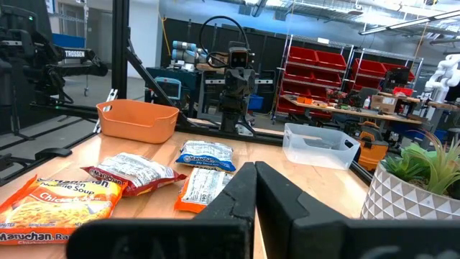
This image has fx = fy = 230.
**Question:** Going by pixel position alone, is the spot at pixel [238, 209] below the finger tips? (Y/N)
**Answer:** Y

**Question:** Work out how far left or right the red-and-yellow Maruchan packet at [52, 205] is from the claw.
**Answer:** 23.8 centimeters left

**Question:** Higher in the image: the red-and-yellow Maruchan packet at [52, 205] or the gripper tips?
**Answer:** The gripper tips

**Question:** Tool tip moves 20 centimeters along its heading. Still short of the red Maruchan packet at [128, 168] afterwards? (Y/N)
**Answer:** Y

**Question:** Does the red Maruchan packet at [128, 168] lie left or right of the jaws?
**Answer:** Left

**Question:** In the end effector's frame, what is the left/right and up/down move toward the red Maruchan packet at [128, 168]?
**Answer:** 18.7 centimeters left, then 14.6 centimeters down

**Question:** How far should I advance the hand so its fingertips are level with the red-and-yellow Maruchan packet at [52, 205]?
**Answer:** Roughly 14.5 centimeters

